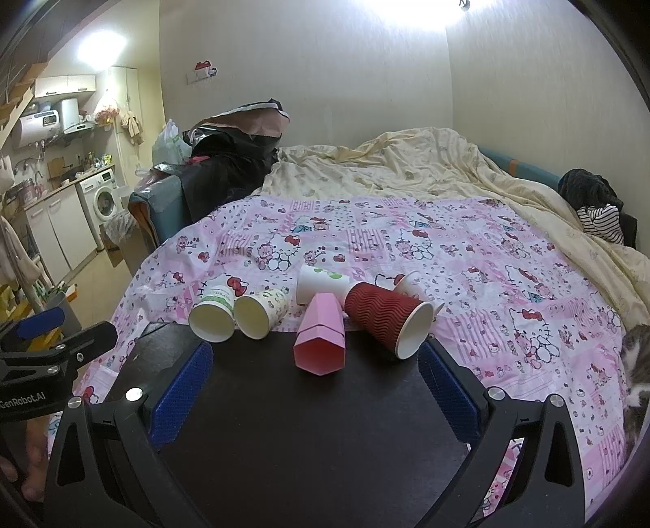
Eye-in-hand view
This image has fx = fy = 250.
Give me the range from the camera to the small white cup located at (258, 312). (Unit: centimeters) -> about 35.1 centimeters
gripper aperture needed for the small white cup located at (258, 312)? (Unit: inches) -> about 3.4 inches
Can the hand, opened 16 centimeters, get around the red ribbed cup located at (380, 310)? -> yes
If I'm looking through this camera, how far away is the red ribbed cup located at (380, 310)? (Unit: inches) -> about 12.7 inches
